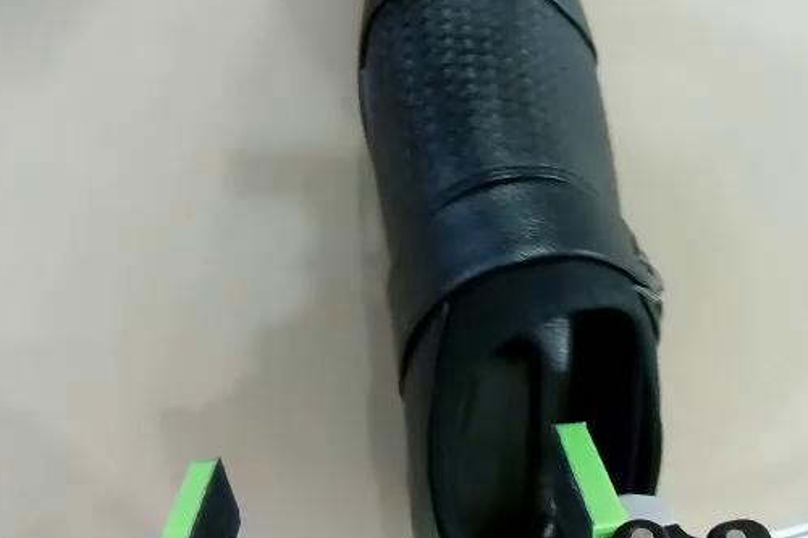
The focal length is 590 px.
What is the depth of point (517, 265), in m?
0.13
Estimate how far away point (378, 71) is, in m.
0.17
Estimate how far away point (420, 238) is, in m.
0.14
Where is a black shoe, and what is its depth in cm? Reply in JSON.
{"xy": [526, 290], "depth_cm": 12.6}
